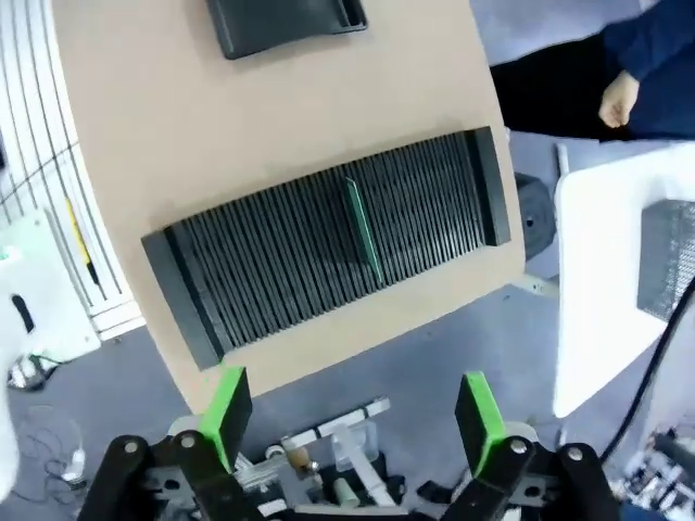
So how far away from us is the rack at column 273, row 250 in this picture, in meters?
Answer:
0.468
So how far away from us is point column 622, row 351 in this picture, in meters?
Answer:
0.886
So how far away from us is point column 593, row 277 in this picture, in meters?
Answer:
0.747
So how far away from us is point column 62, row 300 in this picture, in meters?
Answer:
0.497
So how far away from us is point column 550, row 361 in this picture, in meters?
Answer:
2.132
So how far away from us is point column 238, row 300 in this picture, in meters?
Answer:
0.466
